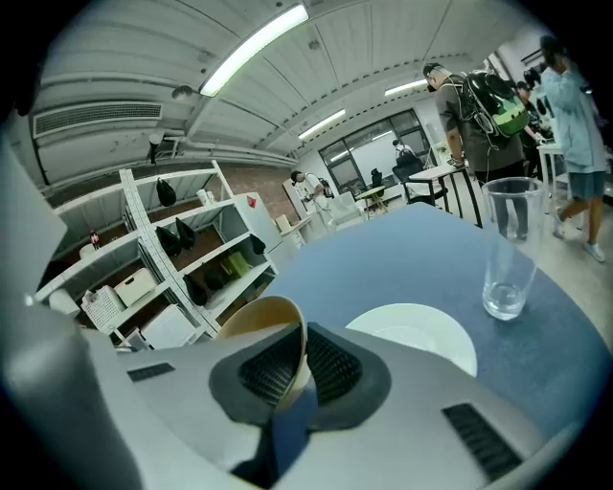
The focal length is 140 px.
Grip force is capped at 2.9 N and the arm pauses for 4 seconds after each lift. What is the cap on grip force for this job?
The grip force is capped at 2.9 N.
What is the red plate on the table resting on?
The plate is white, not red; it rests on a blue tabletop.
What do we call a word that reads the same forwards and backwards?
A palindrome
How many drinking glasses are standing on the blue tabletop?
One
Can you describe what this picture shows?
A fisheye view from a gripper shows its dark jaws at a tan, rounded item beside a plate and a clear glass on a blue table, with shelves and several people in the room behind.
Guess how far the spot at (420, 152) is from the lens. Report lengths in millimetres. Return JSON.
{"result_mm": 3337}
